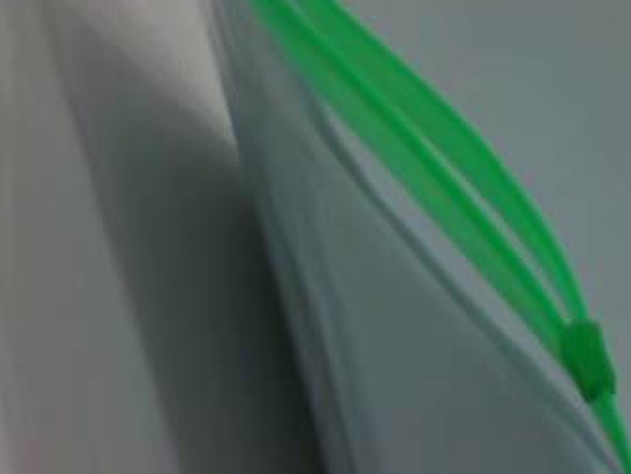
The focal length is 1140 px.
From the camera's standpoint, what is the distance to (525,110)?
0.461m

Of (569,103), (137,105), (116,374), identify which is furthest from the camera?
(569,103)

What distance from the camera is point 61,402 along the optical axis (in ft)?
0.846

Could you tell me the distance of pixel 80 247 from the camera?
0.291 metres

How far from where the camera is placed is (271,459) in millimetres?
337

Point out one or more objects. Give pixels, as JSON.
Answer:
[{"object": "small green slider", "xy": [584, 359]}, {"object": "zipper", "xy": [381, 120]}]

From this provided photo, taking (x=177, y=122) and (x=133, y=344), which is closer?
(x=133, y=344)

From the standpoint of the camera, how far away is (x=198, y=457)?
11.82 inches

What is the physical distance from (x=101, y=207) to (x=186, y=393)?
5.3 cm

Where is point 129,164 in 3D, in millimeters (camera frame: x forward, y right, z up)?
(333, -52, 21)

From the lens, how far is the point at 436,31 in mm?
486

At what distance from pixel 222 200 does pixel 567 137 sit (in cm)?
15.1

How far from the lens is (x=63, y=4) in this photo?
0.337 m

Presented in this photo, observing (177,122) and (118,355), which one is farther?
(177,122)

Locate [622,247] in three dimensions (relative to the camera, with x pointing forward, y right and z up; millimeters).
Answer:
(434, 118, -4)

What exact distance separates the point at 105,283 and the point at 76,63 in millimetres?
71

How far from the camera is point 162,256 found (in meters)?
0.327

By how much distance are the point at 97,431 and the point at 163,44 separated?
0.166m
